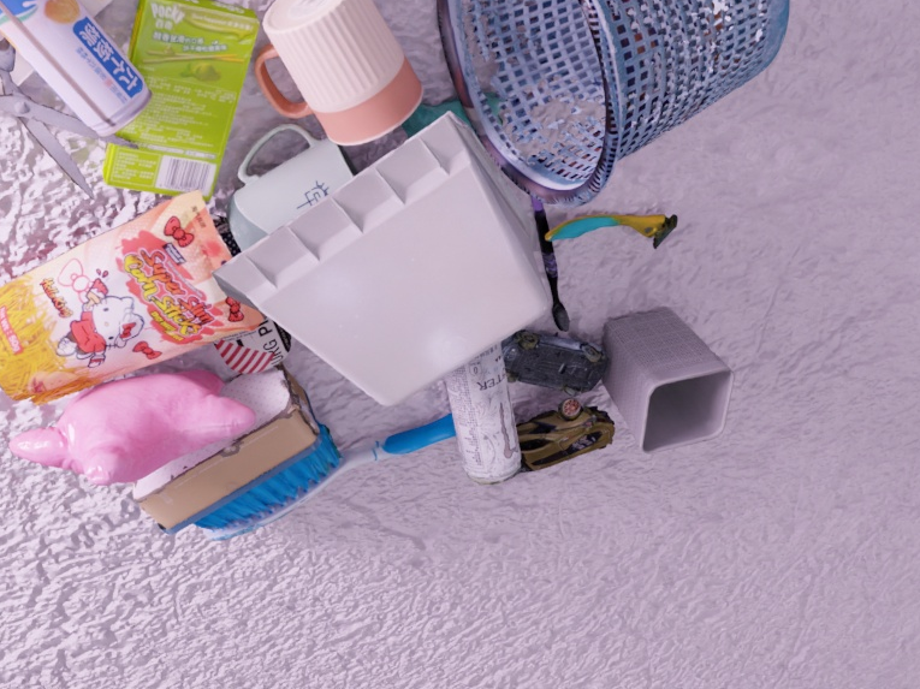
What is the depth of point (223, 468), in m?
0.960
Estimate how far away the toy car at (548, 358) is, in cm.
108.7
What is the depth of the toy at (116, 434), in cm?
92.0
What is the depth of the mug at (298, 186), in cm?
88.1
